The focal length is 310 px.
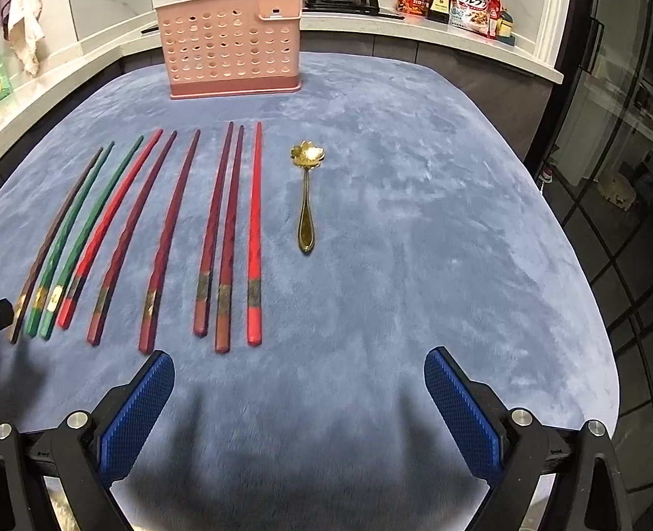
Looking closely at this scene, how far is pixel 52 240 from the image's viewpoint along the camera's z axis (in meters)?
0.188

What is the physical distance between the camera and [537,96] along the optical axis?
726mm

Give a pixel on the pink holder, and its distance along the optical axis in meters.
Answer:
[231,46], 0.301 meters

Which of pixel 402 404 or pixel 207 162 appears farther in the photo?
pixel 207 162

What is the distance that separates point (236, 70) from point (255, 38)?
5.1cm

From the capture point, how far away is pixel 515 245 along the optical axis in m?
0.221

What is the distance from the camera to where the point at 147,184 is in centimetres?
22.9

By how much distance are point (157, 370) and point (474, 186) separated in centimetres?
28.3

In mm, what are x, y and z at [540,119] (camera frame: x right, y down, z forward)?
(752, -498, 793)

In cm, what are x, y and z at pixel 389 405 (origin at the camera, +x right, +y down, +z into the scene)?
(3.3, 7.1, 14.5)

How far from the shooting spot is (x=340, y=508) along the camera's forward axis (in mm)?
111

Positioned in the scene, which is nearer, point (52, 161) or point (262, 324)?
point (262, 324)

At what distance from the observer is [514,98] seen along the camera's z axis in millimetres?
745

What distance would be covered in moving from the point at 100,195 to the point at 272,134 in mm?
178

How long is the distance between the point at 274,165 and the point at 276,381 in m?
0.181

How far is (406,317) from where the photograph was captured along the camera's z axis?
0.177 metres

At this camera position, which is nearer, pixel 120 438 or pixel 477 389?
pixel 120 438

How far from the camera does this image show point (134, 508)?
9.5 centimetres
